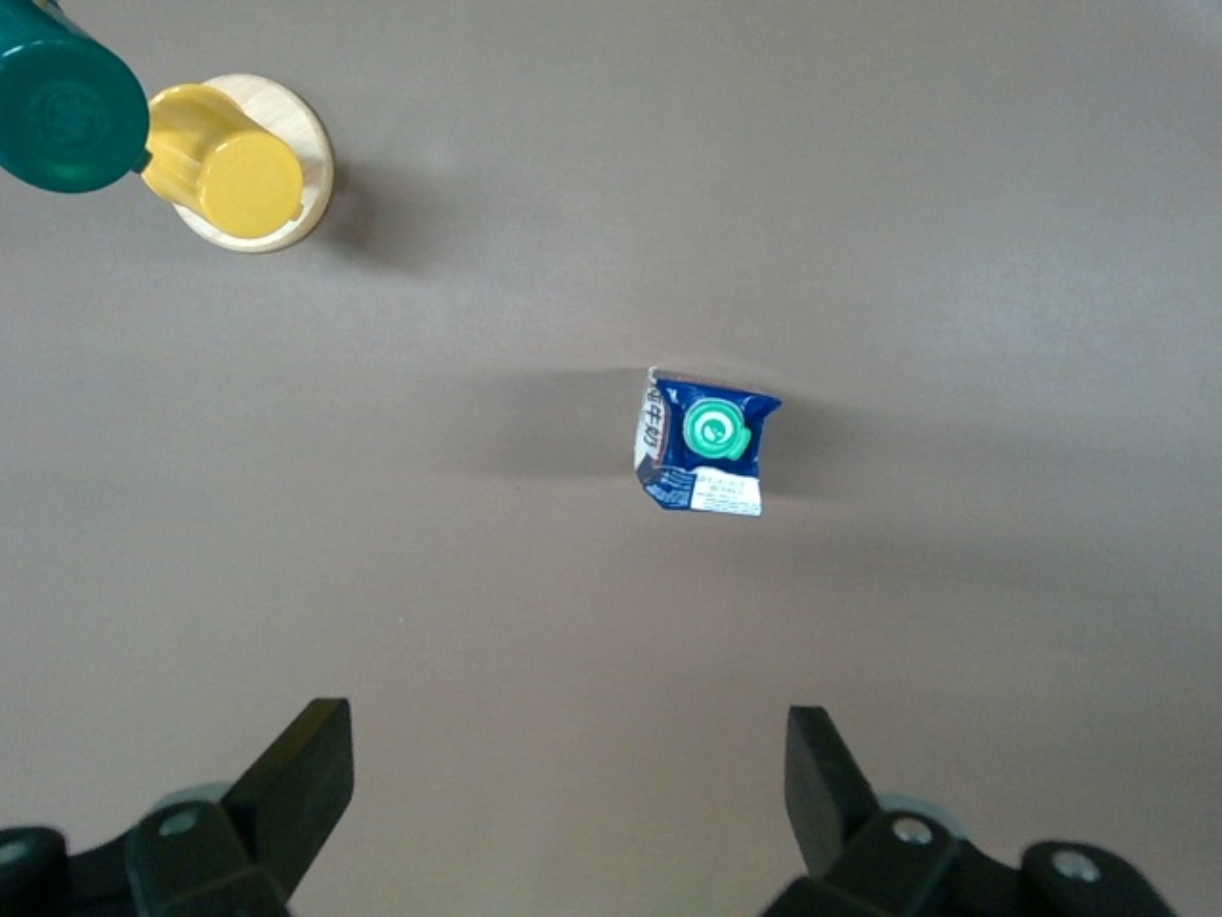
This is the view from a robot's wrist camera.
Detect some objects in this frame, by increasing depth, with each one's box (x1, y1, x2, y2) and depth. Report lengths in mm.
green plastic bottle: [0, 0, 149, 193], 316 mm
yellow plastic cup: [141, 84, 304, 239], 426 mm
blue snack packet: [634, 367, 781, 516], 452 mm
white round plate: [176, 75, 334, 254], 558 mm

